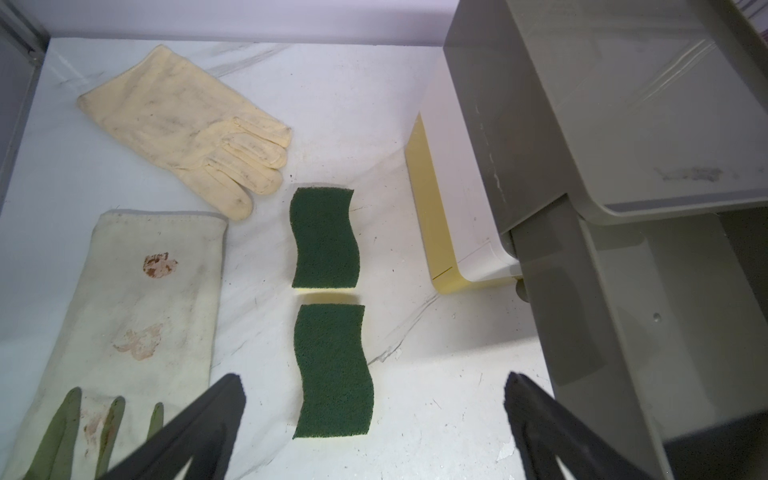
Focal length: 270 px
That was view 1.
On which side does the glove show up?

left

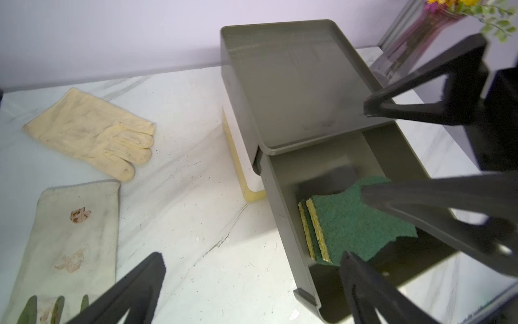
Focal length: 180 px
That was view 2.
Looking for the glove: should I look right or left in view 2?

left

